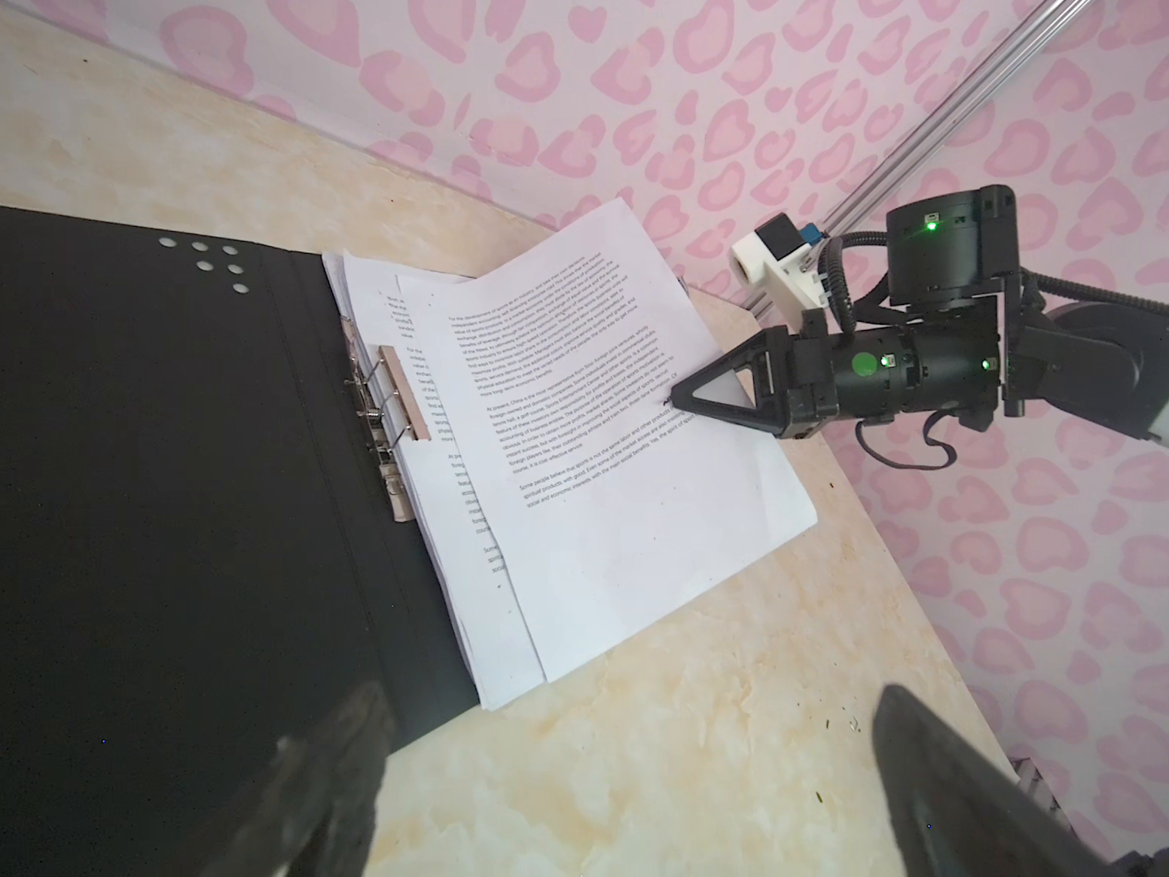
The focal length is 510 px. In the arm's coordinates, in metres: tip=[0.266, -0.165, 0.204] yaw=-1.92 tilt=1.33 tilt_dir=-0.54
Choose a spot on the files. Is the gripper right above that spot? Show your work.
Files: pixel (609, 521)
Where the gripper would land: (327, 861)
Error right in the picture ≈ 0.116 m
Error up in the picture ≈ 0.189 m
Picture right, in the arm's axes = (cos(yaw), sin(yaw)) = (cos(-1.92), sin(-1.92)) = (-0.342, -0.940)
Picture up, in the arm's axes = (-sin(yaw), cos(yaw)) = (0.940, -0.342)
Move = error right × picture right + error up × picture up = 0.116 × (-0.342, -0.940) + 0.189 × (0.940, -0.342) = (0.138, -0.174) m
Target = tip + move = (0.266, -0.165) + (0.138, -0.174) = (0.404, -0.339) m
Length of the move = √(0.138² + (-0.174)²) = 0.222 m
Lined up (within 0.02 m)? 0.222 ≥ 0.02, so no
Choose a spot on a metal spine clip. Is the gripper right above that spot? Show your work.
Metal spine clip: pixel (401, 495)
Where the gripper would land: (327, 861)
Error right in the picture ≈ -0.022 m (measured parallel to the ground, though from here the point appears right of the landing spot)
Error up in the picture ≈ 0.159 m
Picture right, in the arm's axes = (cos(yaw), sin(yaw)) = (cos(-1.92), sin(-1.92)) = (-0.342, -0.940)
Picture up, in the arm's axes = (-sin(yaw), cos(yaw)) = (0.940, -0.342)
Move = error right × picture right + error up × picture up = -0.022 × (-0.342, -0.940) + 0.159 × (0.940, -0.342) = (0.157, -0.034) m
Target = tip + move = (0.266, -0.165) + (0.157, -0.034) = (0.423, -0.199) m
Length of the move = √(0.157² + (-0.034)²) = 0.161 m
Lined up (within 0.02 m)? 0.161 ≥ 0.02, so no
